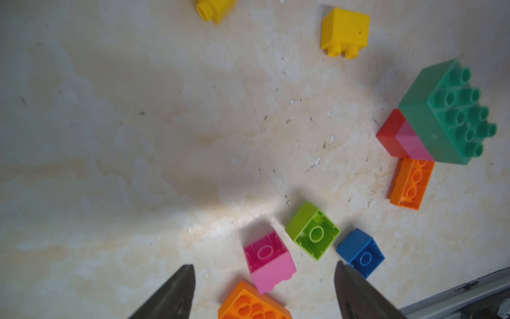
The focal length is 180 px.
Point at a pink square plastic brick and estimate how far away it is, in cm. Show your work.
Location: (271, 266)
Edge pixels: (250, 273), (288, 251)
Size in the image = sqrt((288 - 250)^2 + (273 - 251)^2) = 44 px
Real size: about 3.1 cm
Distance = focal length * real size / size in the image = 180 * 3.1 / 44 = 12.7 cm
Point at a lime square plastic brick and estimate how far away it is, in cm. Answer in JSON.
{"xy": [312, 230], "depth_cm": 15.1}
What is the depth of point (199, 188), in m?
0.13
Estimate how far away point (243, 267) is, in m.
0.15
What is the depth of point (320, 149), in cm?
15.4
